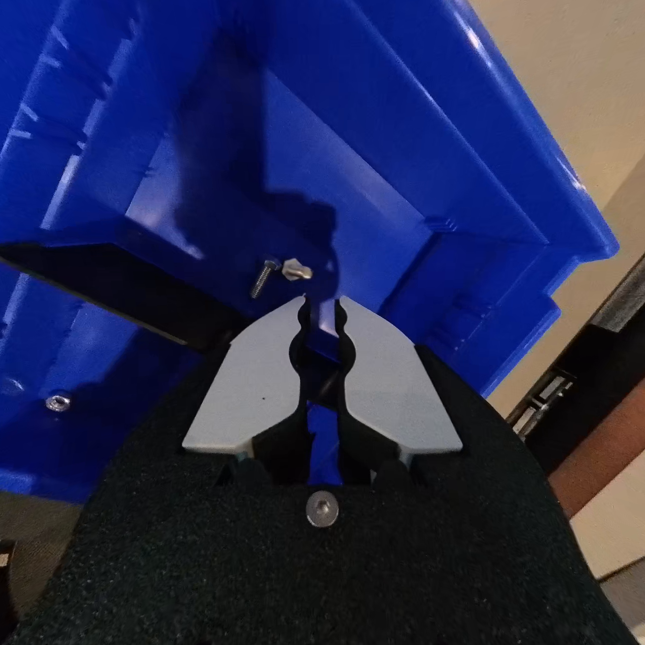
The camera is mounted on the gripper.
### Camera-to-small silver bolt near (x=261, y=279) range?
~18.2cm

### Camera-to-nut near (x=57, y=401) range?
~19.1cm

### Camera-to-black divider near (x=104, y=290) range?
~11.5cm

### Camera-to-spot at pixel (x=412, y=163) range?
~14.7cm

### Camera-to-spot at pixel (x=367, y=139) range?
~15.4cm

### Camera-to-spot at pixel (x=7, y=473) range?
~15.4cm

